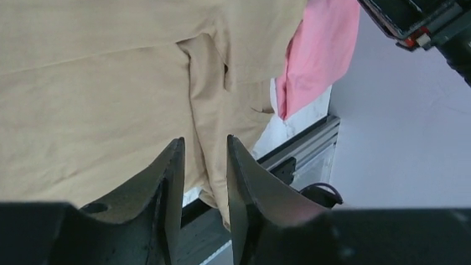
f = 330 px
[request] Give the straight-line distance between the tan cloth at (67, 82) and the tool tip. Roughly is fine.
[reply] About 22 cm from the tan cloth at (67, 82).
